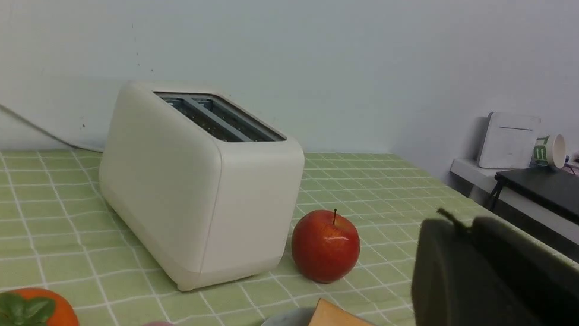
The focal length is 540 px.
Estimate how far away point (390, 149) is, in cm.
120.1
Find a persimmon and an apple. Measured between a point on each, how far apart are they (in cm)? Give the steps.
Persimmon: at (29, 307), depth ~ 38.0 cm
Apple: at (325, 234), depth ~ 60.9 cm
Offset across the image ~ 23.9 cm
Depth offset = 60.9 - 38.0 = 22.9 cm
Straight-line distance = sqrt(offset across the image**2 + depth offset**2) = sqrt(23.9**2 + 22.9**2) = 33.1 cm
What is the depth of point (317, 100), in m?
1.026
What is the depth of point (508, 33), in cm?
121.9
